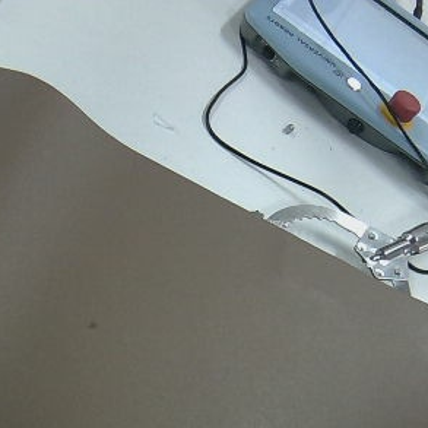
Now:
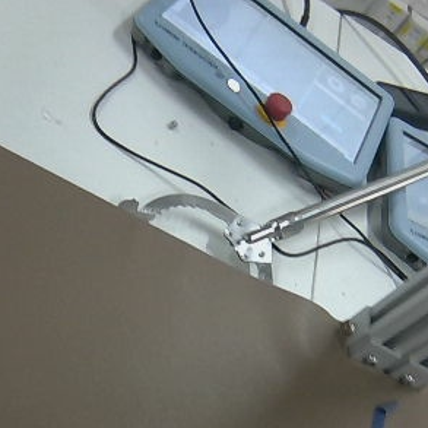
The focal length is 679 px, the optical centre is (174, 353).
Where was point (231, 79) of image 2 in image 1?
[351, 77]
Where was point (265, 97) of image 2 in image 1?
[389, 95]
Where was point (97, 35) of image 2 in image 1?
[203, 33]
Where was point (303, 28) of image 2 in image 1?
[419, 21]
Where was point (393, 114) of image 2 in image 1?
out of view
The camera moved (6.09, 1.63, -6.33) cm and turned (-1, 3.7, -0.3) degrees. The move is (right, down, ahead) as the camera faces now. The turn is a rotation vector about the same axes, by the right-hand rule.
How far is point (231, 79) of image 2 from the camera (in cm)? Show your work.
In image 1: (351, 77)
Lens distortion: small
Without the rotation = (351, 77) rotated by (1, -3.7, 0.3) degrees = (307, 68)
Parallax in x = 307 − 231 = 76 px
Pixels from centre = 307 − 174 = 133 px
Depth = (focal length × move right − pixels from centre × move ahead) / parallax = (679 × 6.09 − 133 × (-6.33)) / 76 = (4135.11 − (-841.89)) / 76 = 4977 / 76 = 65.5 cm
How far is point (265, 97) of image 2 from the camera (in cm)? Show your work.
In image 1: (389, 95)
Lens distortion: small
Without the rotation = (389, 95) rotated by (1, -3.7, 0.3) degrees = (344, 87)
Parallax in x = 344 − 265 = 79 px
Pixels from centre = 344 − 174 = 170 px
Depth = (focal length × move right − pixels from centre × move ahead) / parallax = (679 × 6.09 − 170 × (-6.33)) / 79 = (4135.11 − (-1076.1)) / 79 = 5211.21 / 79 = 66.0 cm
